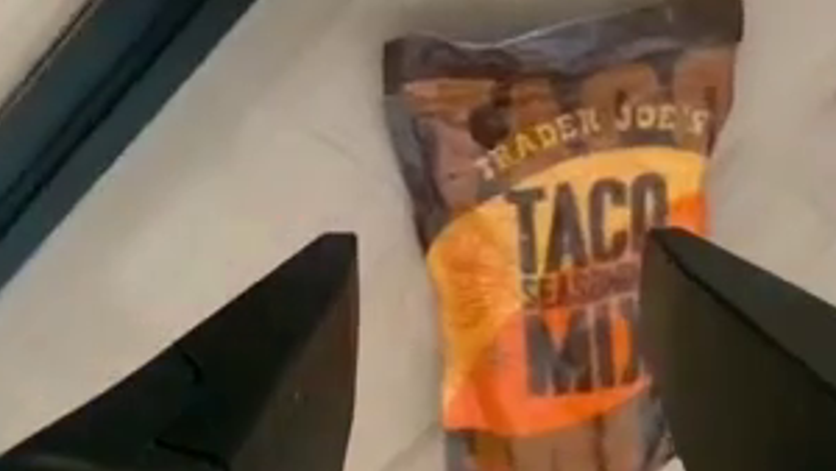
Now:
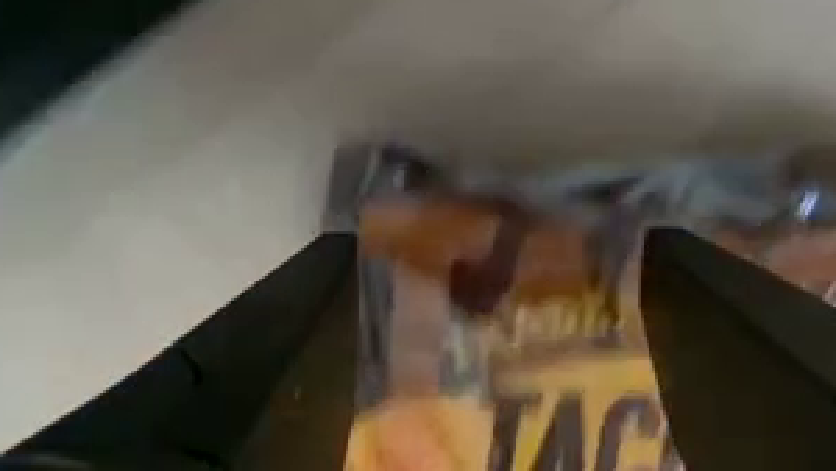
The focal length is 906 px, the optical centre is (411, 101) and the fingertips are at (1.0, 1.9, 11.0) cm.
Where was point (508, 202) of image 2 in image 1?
[498, 67]
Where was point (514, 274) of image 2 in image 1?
[510, 116]
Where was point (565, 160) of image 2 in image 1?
[531, 28]
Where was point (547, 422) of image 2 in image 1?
[552, 206]
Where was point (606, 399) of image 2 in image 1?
[587, 183]
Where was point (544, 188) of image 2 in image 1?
[521, 49]
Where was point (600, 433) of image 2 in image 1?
[589, 206]
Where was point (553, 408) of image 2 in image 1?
[554, 195]
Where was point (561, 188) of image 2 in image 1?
[531, 48]
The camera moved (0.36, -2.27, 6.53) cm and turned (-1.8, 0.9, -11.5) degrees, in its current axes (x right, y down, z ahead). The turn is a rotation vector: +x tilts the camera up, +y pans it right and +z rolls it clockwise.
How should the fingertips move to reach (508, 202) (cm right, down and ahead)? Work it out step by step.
In image 1: (498, 67)
Lens distortion: small
With the camera's turn undone = (498, 67) rotated by (1.8, -0.9, 11.5) degrees = (492, 55)
Parallax in y = 55 − 202 = -147 px
Pixels from centre = 55 − 101 = -46 px
Depth = (focal length × move down − pixels from centre × move ahead) ÷ parallax = (906 × (-2.27) − (-46) × 6.53) ÷ (-147) = (-2056.62 − (-300.38)) ÷ (-147) = -1756.24 ÷ (-147) = 11.9 cm
Right of the camera = (x − centre x) × depth ÷ focal length = (508 − 411) × 11.9 ÷ 906 = 1.3 cm
Down from the camera = (y − centre y) × depth ÷ focal length = (202 − 101) × 11.9 ÷ 906 = 1.3 cm
From the fingertips = (right, down, depth) − fingertips = (1.3, 1.3, 11.9) − (1.0, 1.9, 11.0) = (0.3, -0.6, 0.9) cm
Would the fingertips close on that exact spot? maybe
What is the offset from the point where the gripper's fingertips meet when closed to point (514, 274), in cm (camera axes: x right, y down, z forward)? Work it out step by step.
In image 1: (510, 116)
Lens distortion: small
With the camera's turn undone = (510, 116) rotated by (1.8, -0.9, 11.5) degrees = (494, 106)
Parallax in y = 106 − 274 = -168 px
Pixels from centre = 106 − 101 = 5 px
Depth = (focal length × move down − pixels from centre × move ahead) ÷ parallax = (906 × (-2.27) − 5 × 6.53) ÷ (-168) = (-2056.62 − 32.65) ÷ (-168) = -2089.27 ÷ (-168) = 12.4 cm
Right of the camera = (x − centre x) × depth ÷ focal length = (514 − 411) × 12.4 ÷ 906 = 1.4 cm
Down from the camera = (y − centre y) × depth ÷ focal length = (274 − 101) × 12.4 ÷ 906 = 2.4 cm
From the fingertips = (right, down, depth) − fingertips = (1.4, 2.4, 12.4) − (1.0, 1.9, 11.0) = (0.4, 0.5, 1.4) cm
Would the fingertips close on that exact spot? maybe
